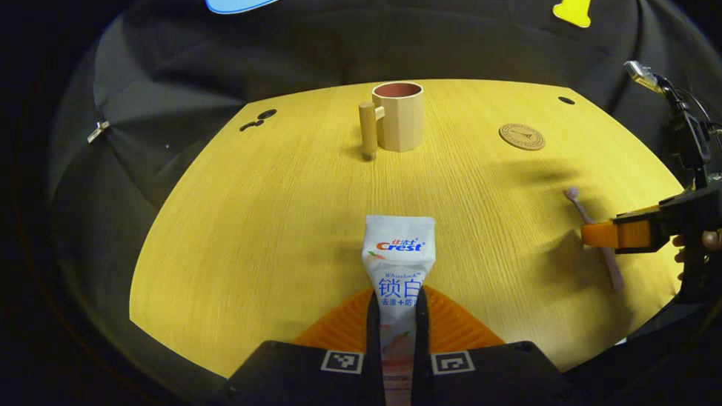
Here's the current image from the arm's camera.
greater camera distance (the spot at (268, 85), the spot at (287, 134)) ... the spot at (268, 85)
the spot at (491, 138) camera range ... 33.9 cm
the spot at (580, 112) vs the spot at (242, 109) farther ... the spot at (242, 109)
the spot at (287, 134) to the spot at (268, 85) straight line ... 28.4 cm
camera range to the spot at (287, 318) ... 19.8 cm
